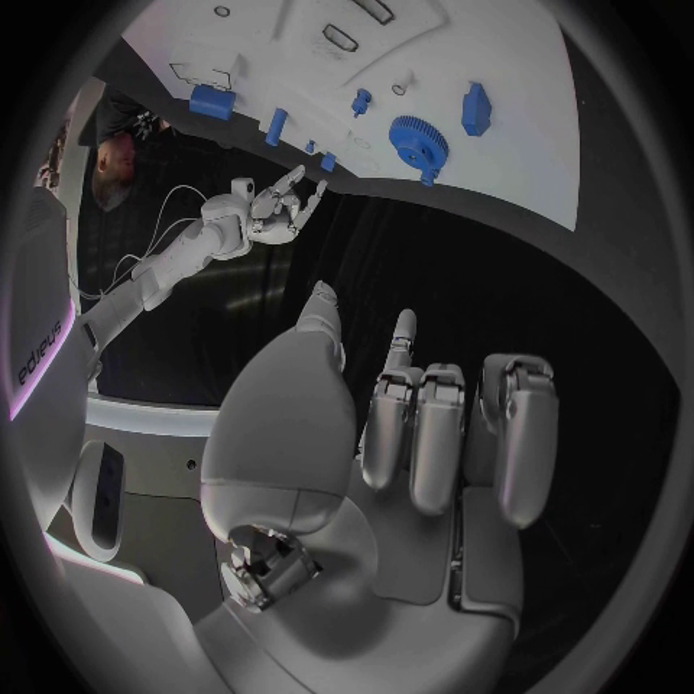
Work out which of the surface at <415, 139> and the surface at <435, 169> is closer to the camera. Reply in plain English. In this photo, of the surface at <415, 139> and the surface at <435, 169>, the one closer to the camera is the surface at <415, 139>.
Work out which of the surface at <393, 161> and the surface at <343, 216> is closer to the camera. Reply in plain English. In this photo, of the surface at <393, 161> and the surface at <343, 216>, the one closer to the camera is the surface at <393, 161>.
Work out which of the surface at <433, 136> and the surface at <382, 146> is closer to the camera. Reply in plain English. In this photo, of the surface at <433, 136> and the surface at <382, 146>, the one closer to the camera is the surface at <433, 136>.
